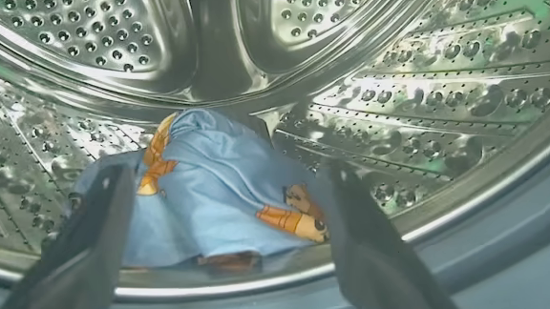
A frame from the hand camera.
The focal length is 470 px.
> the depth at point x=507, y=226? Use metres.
0.178 m from the camera.
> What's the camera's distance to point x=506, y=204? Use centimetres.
Maybe 18.3 cm.
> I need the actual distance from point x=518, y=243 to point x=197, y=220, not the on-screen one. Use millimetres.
~116 mm
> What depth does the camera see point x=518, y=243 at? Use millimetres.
Point x=518, y=243 sits about 172 mm away.
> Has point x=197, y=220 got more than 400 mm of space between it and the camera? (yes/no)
no
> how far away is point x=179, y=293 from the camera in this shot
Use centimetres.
About 17.7 cm from the camera.
